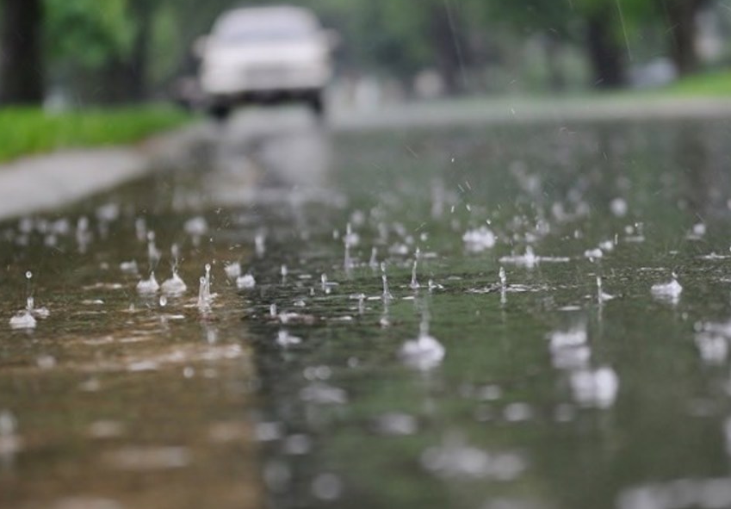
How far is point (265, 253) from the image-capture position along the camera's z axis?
12.2 m

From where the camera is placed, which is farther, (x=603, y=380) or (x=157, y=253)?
(x=157, y=253)

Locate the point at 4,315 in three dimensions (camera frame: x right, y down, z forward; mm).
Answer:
(-1540, 261, 9195)

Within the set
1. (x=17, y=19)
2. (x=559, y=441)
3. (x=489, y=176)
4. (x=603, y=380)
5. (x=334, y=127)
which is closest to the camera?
(x=559, y=441)

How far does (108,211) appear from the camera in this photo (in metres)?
17.0

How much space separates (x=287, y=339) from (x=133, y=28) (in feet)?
142

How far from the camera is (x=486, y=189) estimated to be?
58.1 feet

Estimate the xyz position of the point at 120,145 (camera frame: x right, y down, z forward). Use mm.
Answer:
(-3514, -1554, 30787)

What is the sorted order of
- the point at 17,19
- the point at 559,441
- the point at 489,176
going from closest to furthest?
1. the point at 559,441
2. the point at 489,176
3. the point at 17,19

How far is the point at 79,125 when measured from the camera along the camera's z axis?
2818 cm

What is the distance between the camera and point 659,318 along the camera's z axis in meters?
7.91

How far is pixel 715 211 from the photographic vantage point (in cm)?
1373

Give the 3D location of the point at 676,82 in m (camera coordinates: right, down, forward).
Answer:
(7.72, -4.28, 53.04)

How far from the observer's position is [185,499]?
497 centimetres

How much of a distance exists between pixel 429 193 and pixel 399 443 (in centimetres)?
1214

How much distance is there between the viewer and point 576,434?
5.48 m

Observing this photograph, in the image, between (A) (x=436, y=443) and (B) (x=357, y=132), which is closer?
(A) (x=436, y=443)

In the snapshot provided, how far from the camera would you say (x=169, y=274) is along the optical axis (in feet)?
36.1

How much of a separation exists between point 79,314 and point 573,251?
3.21 meters

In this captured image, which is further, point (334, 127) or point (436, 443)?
point (334, 127)

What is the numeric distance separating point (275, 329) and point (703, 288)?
6.16ft

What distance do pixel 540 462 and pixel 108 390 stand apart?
202 centimetres

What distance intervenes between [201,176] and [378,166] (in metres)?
1.91
